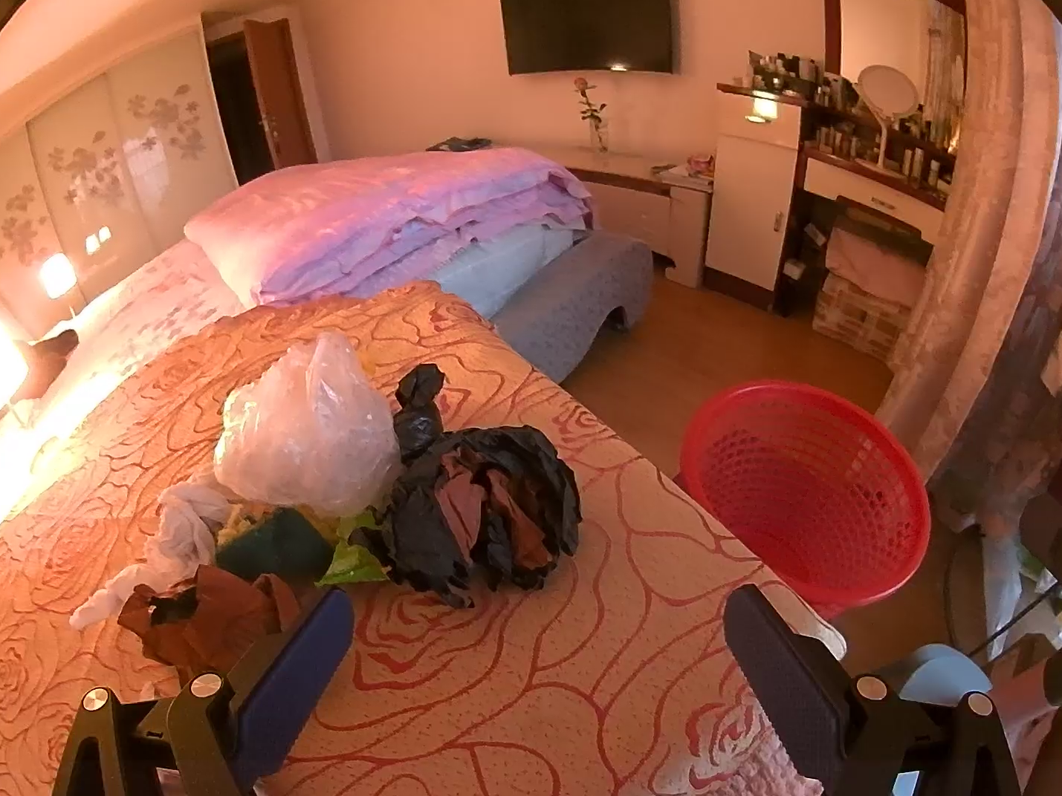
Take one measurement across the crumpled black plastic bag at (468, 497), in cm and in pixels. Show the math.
Actual span ≈ 7.6 cm
Opposite edges: (414, 588), (512, 426)
Span in the image = √((512 − 414)² + (588 − 426)²) = 189 px
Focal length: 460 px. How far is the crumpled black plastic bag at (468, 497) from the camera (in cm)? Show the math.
Depth = focal length × actual span / span in the image = 460 × 7.6 / 189 = 18.5 cm
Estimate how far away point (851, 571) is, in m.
0.32
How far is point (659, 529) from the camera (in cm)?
21.3
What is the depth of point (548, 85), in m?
1.70
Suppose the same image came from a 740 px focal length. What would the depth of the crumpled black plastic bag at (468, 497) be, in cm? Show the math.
Depth = focal length × actual span / span in the image = 740 × 7.6 / 189 = 29.8 cm
